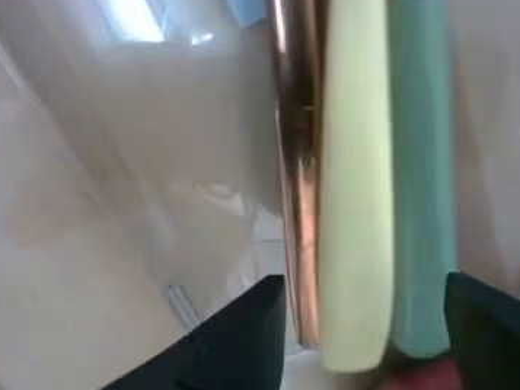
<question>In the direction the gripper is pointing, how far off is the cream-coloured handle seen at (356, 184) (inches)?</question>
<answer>0.4 inches.</answer>
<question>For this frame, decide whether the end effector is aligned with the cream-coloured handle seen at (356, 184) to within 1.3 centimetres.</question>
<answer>No</answer>
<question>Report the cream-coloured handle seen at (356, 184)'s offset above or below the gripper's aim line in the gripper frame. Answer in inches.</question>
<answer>Up: 1.0 inches.</answer>
